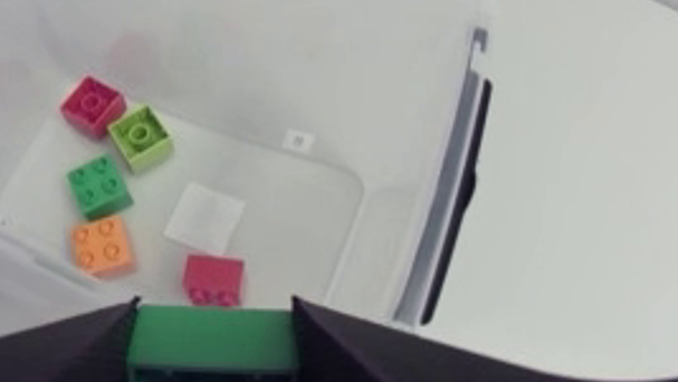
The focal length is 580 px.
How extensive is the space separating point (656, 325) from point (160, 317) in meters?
0.371

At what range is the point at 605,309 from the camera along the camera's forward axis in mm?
355

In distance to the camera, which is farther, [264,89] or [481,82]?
[264,89]

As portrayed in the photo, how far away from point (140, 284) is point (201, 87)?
128 millimetres

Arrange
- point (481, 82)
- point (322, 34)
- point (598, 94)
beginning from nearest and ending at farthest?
point (481, 82)
point (322, 34)
point (598, 94)

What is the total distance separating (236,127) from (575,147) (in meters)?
0.248

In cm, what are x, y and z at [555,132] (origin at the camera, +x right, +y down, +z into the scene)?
(16.3, -4.1, 40.8)

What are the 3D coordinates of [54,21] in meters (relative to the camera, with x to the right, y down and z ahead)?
(-0.181, -0.111, 0.328)

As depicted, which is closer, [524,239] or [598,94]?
[524,239]

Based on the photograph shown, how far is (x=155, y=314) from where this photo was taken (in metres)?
0.099

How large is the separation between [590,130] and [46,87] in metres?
0.403

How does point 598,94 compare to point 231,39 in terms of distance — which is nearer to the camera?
point 231,39

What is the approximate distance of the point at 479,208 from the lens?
1.235 feet

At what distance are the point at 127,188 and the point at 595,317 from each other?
32.2 cm

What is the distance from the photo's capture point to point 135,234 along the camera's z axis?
1.126 ft

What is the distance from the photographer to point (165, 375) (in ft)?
0.306

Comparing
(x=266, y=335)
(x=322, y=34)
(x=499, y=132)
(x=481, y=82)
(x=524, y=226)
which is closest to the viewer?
(x=266, y=335)

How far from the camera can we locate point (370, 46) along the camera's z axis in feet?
0.918

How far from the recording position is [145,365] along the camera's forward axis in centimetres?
9.0

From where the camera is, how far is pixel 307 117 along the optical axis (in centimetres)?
34.8

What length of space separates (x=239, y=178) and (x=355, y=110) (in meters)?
0.093

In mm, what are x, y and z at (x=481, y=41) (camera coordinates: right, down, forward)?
(58, -57, 217)

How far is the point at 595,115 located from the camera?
16.49 inches
